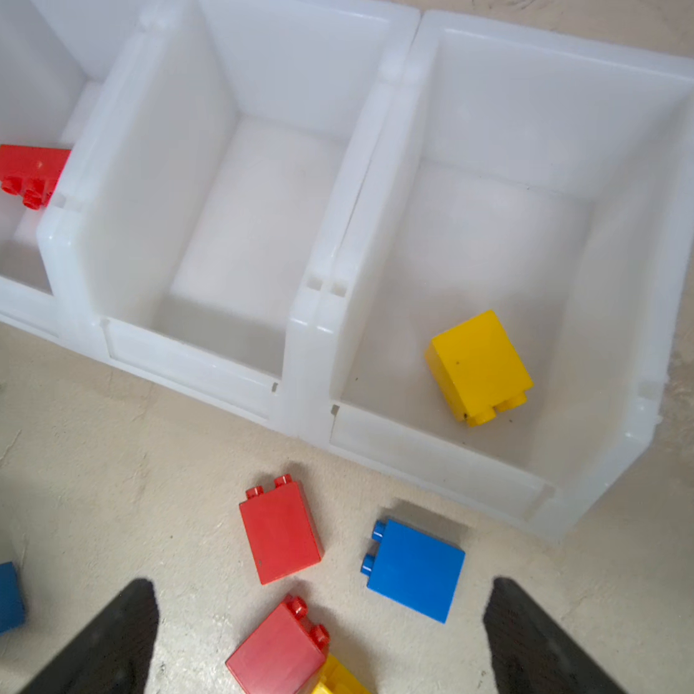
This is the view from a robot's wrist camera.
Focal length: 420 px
Is the container near (343, 175) or the blue lego near (414, 568) located farther from the gripper's fingertips? Format: JSON
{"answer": "container"}
If the robot picked up the yellow brick near (476, 367), which horizontal direction would it need to carry it to reach the container near (343, 175)? Format: JSON
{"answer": "left"}
Within the camera frame, is the yellow brick near (476, 367) situated up or down from the blue lego near (414, 568)? Format: JSON
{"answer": "up"}
